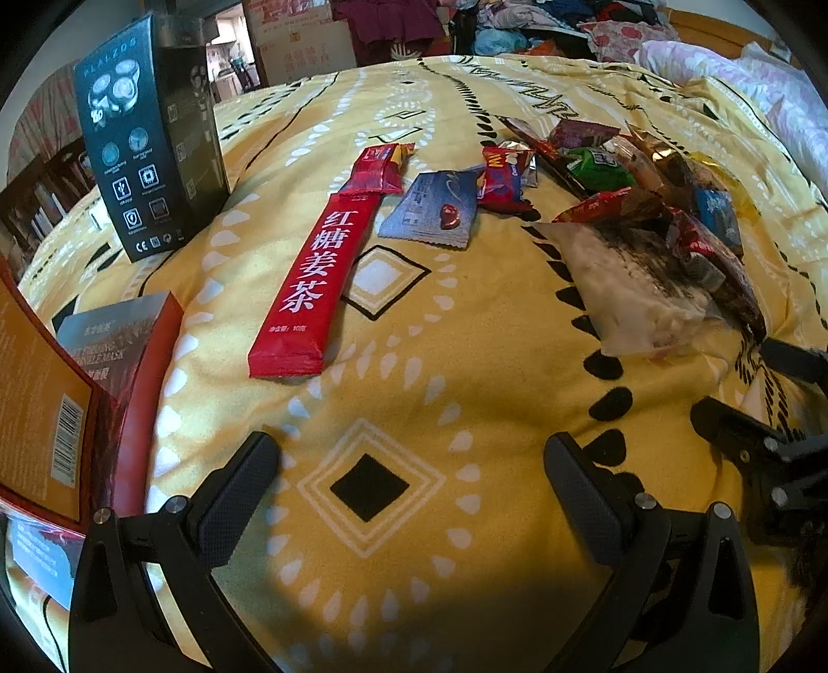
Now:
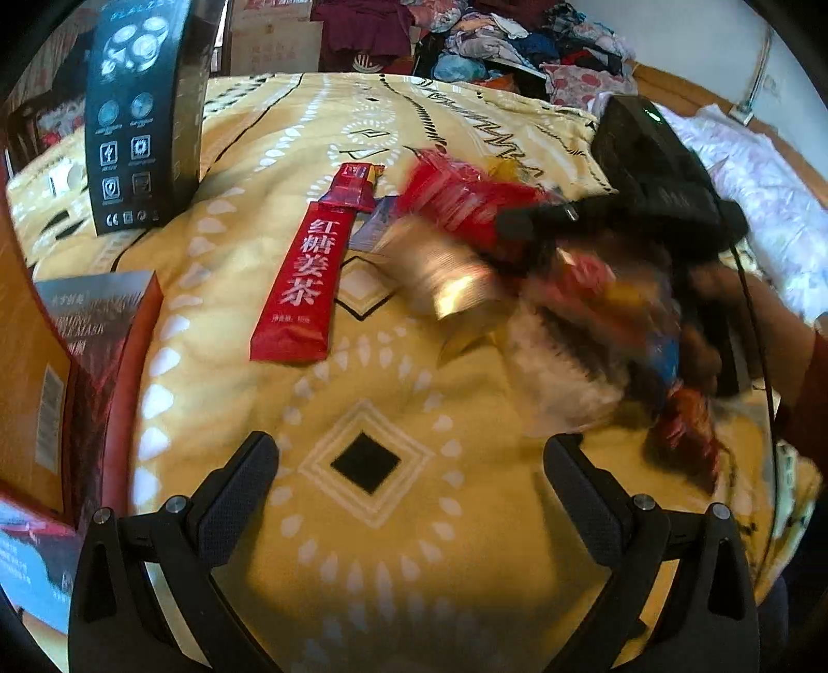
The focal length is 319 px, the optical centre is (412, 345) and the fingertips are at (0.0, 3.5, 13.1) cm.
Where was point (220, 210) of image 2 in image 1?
[234, 220]
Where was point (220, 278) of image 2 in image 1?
[231, 291]
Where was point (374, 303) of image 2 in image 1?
[390, 298]
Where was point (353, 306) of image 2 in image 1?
[365, 304]
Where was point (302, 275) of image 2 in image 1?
[307, 277]
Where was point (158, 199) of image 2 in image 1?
[177, 220]
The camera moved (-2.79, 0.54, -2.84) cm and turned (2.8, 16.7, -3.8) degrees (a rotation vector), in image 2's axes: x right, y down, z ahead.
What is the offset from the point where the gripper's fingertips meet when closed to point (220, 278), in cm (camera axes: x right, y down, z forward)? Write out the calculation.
Same point in image 1: (231, 291)
Lens distortion: noticeable, but triangulation still works here
With the camera's turn undone = (231, 291) rotated by (-2.8, -16.7, 3.8) degrees = (86, 277)
Shift in x = 86 - 220 = -134 px
Pixels from centre = 86 - 412 = -326 px
Depth = (focal length * move right - pixels from centre * move ahead) / shift = (319 * (-2.79) - (-326) * (-2.84)) / (-134) = (-890.01 - 925.84) / (-134) = -1815.85 / (-134) = 13.6 cm
Right of the camera ~ -9.6 cm
Down from the camera ~ -3.3 cm
From the fingertips = (right, down, depth) - fingertips = (-9.6, -3.3, 13.6) - (0.0, 3.5, 13.1) = (-9.6, -6.8, 0.5) cm
Between the fingers? no
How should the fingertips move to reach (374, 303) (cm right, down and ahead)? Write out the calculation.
Same point in image 1: (390, 298)
Lens distortion: small
With the camera's turn undone = (390, 298) rotated by (-2.8, -16.7, 3.8) degrees = (295, 307)
Shift in x = 295 - 374 = -79 px
Pixels from centre = 295 - 412 = -117 px
Depth = (focal length * move right - pixels from centre * move ahead) / shift = (319 * (-2.79) - (-117) * (-2.84)) / (-79) = (-890.01 - 332.28) / (-79) = -1222.29 / (-79) = 15.5 cm
Right of the camera = (x - centre x) * depth / focal length = (374 - 412) * 15.5 / 319 = -1.8 cm
Down from the camera = (y - centre y) * depth / focal length = (303 - 345) * 15.5 / 319 = -2.0 cm
From the fingertips = (right, down, depth) - fingertips = (-1.8, -2.0, 15.5) - (0.0, 3.5, 13.1) = (-1.8, -5.5, 2.4) cm
Between the fingers? no
